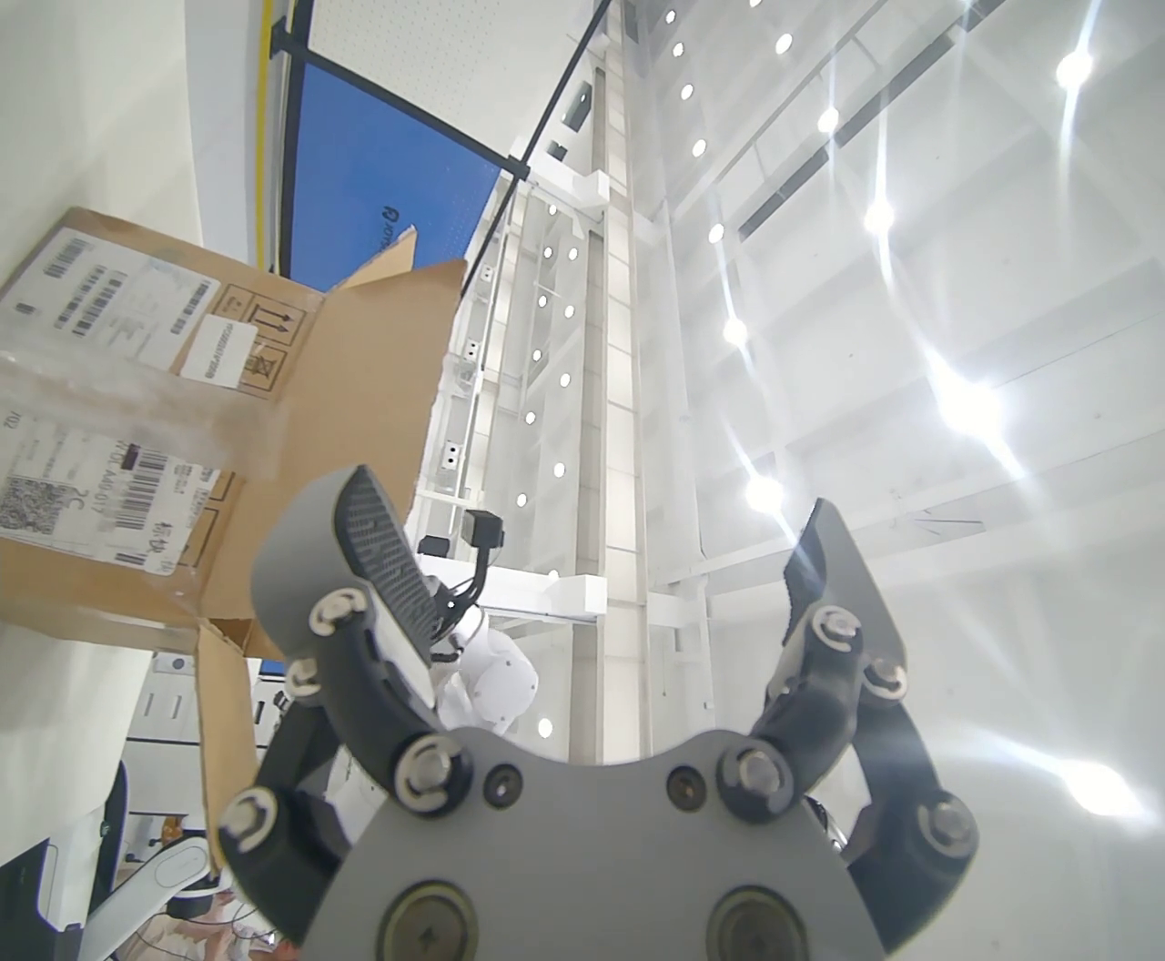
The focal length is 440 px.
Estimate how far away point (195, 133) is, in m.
1.350
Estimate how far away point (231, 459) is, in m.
0.236
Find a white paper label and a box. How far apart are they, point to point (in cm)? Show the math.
White paper label: at (220, 348), depth ≈ 25.3 cm
Box: at (346, 365), depth ≈ 25.9 cm
Difference across the image ≈ 7.7 cm
Depth difference = 25.9 - 25.3 = 0.6 cm
Straight-line distance = √(difference across the image² + depth difference²) = √(7.7² + 0.6²) = 7.7 cm
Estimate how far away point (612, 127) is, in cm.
628.4
